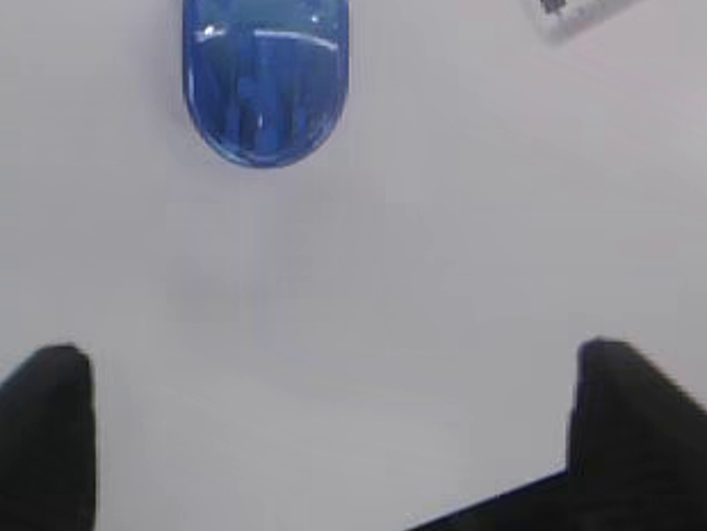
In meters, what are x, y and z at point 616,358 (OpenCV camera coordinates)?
(0.026, 0.009, 0.115)

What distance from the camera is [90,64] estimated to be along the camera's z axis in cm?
24.8

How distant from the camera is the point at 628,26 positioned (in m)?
0.264

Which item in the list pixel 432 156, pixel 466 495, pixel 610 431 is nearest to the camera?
pixel 610 431

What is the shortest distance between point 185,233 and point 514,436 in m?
0.100

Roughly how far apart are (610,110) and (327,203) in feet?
0.235

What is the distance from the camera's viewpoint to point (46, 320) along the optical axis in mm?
267

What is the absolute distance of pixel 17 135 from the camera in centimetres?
25.1

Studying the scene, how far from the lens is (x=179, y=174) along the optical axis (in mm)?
260

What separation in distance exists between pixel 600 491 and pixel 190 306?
0.562ft

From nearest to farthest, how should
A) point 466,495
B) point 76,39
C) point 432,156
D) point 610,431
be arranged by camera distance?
point 610,431, point 76,39, point 432,156, point 466,495

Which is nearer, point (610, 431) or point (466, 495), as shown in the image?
point (610, 431)

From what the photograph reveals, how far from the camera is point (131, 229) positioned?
262 mm

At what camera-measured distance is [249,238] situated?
26.7 cm

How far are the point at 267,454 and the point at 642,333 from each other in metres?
0.099

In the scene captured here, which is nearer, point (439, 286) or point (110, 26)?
point (110, 26)

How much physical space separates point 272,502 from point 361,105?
0.104 m

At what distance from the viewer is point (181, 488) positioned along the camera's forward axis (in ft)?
0.941

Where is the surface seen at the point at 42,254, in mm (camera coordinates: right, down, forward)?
(-73, -3, 261)

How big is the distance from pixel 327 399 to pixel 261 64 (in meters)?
0.092

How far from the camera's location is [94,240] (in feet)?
0.860

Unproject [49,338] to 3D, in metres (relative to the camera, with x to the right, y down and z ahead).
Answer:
(-0.072, 0.017, 0.269)

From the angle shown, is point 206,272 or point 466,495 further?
point 466,495
